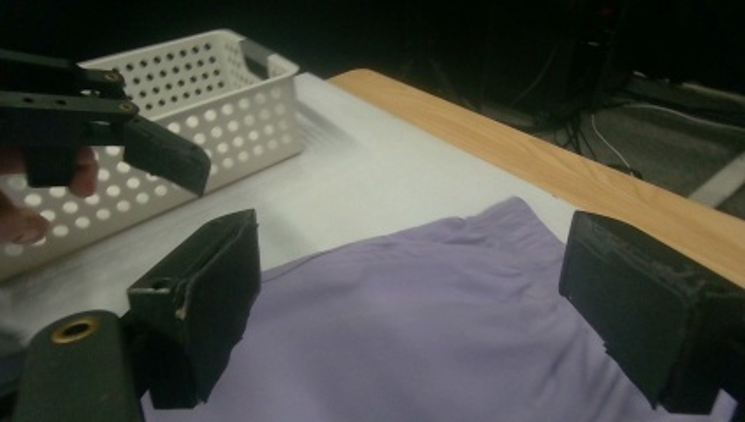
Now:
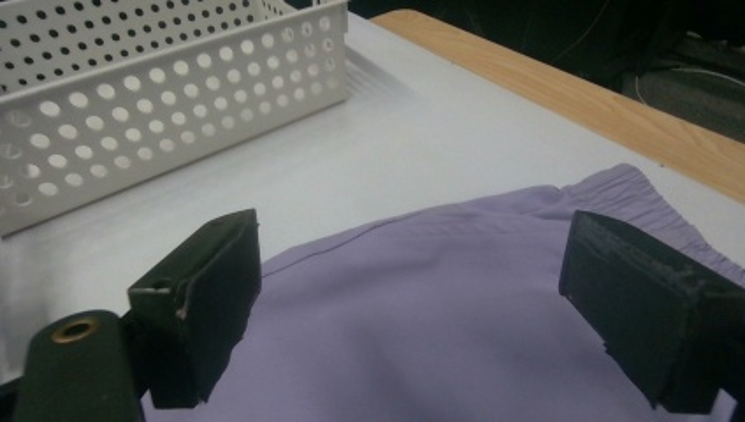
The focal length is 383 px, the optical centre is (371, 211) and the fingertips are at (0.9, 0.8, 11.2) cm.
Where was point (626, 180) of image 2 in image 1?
[515, 209]
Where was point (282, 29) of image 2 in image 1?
[254, 94]
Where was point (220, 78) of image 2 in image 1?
[205, 134]
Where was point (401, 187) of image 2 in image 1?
[339, 224]
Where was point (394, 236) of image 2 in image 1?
[328, 264]
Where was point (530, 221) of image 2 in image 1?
[436, 246]
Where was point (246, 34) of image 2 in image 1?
[226, 99]
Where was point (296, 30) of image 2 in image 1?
[266, 95]
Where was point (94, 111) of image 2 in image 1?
[103, 165]
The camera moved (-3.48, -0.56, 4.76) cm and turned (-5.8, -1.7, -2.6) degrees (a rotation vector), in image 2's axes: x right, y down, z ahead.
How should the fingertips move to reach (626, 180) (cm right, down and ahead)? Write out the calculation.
Match in image 1: (515, 209)
Lens distortion: small
Without the rotation = (515, 209) rotated by (5.8, 1.7, 2.6) degrees = (530, 177)
Shift in x = 530 - 626 = -96 px
Pixels from centre = 530 - 371 = 159 px
Depth = (focal length * move right - pixels from centre * move ahead) / shift = (383 * (-3.48) - 159 * 4.76) / (-96) = (-1332.84 - 756.84) / (-96) = -2089.68 / (-96) = 21.8 cm
Right of the camera ~ 14.7 cm
Down from the camera ~ -1.8 cm
Offset = (right, down, depth) - fingertips = (14.7, -1.8, 21.8) - (0.9, 0.8, 11.2) = (13.8, -2.6, 10.6) cm
Between the fingers? no
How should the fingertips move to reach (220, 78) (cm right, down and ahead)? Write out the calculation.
Match in image 1: (205, 134)
Lens distortion: small
Without the rotation = (205, 134) rotated by (5.8, 1.7, 2.6) degrees = (219, 87)
Shift in y = 87 - 78 = 9 px, too small to triangulate
Depth ~ 25.8 cm
Right of the camera = (x - centre x) * depth / focal length = (220 - 371) * 25.8 / 383 = -10.2 cm
Down from the camera = (y - centre y) * depth / focal length = (78 - 211) * 25.8 / 383 = -9.0 cm
Offset = (right, down, depth) - fingertips = (-10.2, -9.0, 25.8) - (0.9, 0.8, 11.2) = (-11.1, -9.8, 14.6) cm
Between the fingers? no
